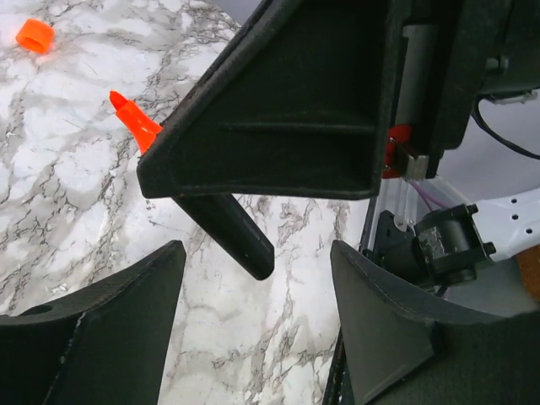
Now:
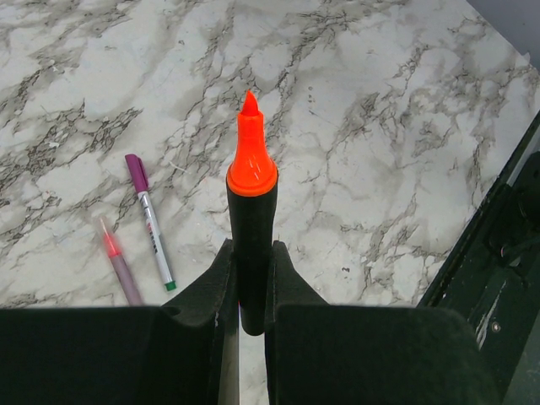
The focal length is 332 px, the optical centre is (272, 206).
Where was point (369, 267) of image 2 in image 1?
[256, 402]
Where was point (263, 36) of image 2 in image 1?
[73, 134]
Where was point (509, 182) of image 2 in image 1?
[369, 247]
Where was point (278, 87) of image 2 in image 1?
[102, 198]
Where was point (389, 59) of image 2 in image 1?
hidden
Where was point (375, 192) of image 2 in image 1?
[246, 303]
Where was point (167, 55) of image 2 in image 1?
out of view
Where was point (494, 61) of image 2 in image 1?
hidden
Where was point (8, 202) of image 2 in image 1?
out of view
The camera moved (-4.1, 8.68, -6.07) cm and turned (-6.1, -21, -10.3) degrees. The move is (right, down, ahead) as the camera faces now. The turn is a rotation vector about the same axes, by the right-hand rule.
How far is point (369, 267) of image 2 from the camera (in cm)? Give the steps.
Match in image 1: (256, 402)
Lens distortion: small
With the camera's turn undone = (256, 402) rotated by (6.1, 21, 10.3) degrees = (346, 367)
Disparity in y = 367 - 267 = 100 px
Pixels from centre = 367 - 206 = 161 px
Depth = (focal length * move down - pixels from centre * move ahead) / disparity = (332 * 8.68 - 161 * (-6.07)) / 100 = (2881.76 - (-977.27)) / 100 = 3859.03 / 100 = 38.6 cm
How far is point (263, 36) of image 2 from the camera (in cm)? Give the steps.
Match in image 1: (73, 134)
Lens distortion: small
With the camera's turn undone = (73, 134) rotated by (6.1, 21, 10.3) degrees = (227, 86)
Disparity in y = 86 - 36 = 50 px
Pixels from centre = 86 - 206 = -120 px
Depth = (focal length * move down - pixels from centre * move ahead) / disparity = (332 * 8.68 - (-120) * (-6.07)) / 50 = (2881.76 - 728.4) / 50 = 2153.36 / 50 = 43.1 cm
